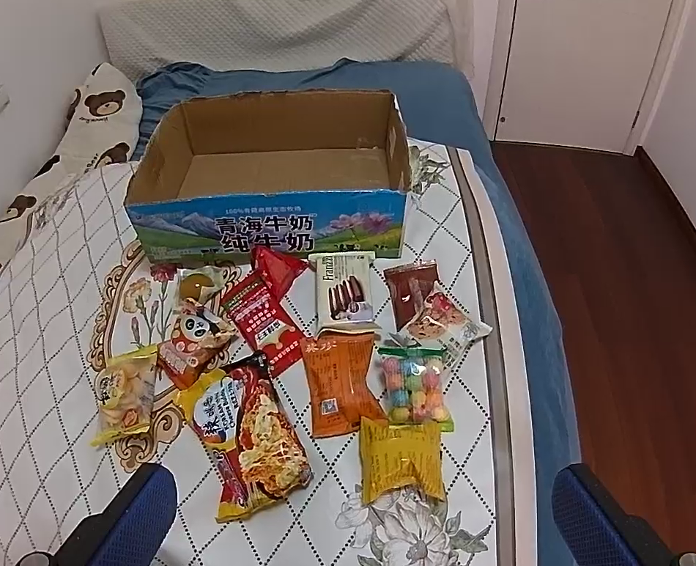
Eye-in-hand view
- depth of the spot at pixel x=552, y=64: 1749 millimetres
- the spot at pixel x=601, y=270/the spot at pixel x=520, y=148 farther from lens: the spot at pixel x=520, y=148
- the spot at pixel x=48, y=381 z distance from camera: 493 millimetres
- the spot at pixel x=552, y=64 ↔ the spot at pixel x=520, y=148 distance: 476 millimetres
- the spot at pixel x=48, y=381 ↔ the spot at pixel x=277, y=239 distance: 359 millimetres
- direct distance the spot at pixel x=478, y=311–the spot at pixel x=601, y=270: 1367 millimetres
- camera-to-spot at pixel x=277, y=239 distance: 536 millimetres
